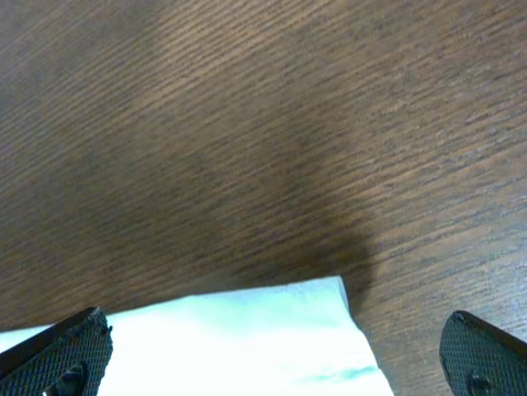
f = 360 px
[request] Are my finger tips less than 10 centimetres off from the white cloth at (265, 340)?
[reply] yes
